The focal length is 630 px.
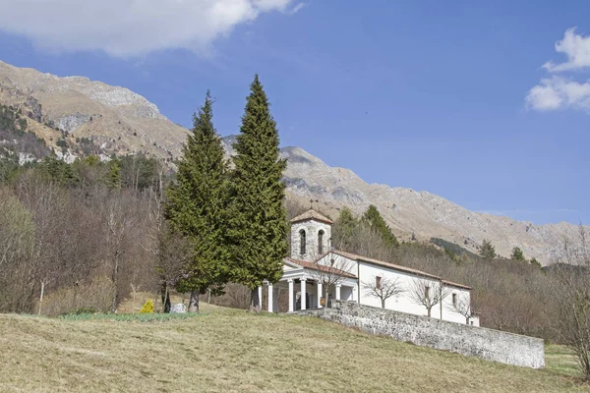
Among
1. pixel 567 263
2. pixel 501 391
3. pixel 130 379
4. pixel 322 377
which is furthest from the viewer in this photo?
pixel 567 263

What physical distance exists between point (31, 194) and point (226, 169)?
32186 millimetres

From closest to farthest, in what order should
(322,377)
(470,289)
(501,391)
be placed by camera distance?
(322,377), (501,391), (470,289)

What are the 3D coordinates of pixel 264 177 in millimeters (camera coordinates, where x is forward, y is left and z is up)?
(36531, 1800, 1114)

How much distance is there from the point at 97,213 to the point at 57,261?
63.7ft

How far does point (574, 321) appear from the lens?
3206 centimetres

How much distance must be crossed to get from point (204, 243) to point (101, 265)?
25.3 meters

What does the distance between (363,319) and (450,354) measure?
5.14 meters

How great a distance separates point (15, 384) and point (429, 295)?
4302cm

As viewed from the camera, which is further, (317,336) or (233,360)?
(317,336)

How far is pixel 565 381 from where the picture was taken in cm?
3216

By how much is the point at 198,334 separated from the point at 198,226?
1027 centimetres

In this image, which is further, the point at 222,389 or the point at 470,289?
the point at 470,289

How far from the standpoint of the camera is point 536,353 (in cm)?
4259

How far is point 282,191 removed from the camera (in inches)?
1459

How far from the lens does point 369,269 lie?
48.4m

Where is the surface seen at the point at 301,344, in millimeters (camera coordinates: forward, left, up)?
(27500, -280, -6474)

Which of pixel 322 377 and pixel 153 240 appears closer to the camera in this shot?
pixel 322 377

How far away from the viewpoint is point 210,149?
37562 millimetres

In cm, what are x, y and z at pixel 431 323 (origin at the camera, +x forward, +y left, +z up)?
(3759, -814, -762)

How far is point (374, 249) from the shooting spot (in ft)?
257

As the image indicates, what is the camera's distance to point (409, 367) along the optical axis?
87.0 feet

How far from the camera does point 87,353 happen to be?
63.4 ft
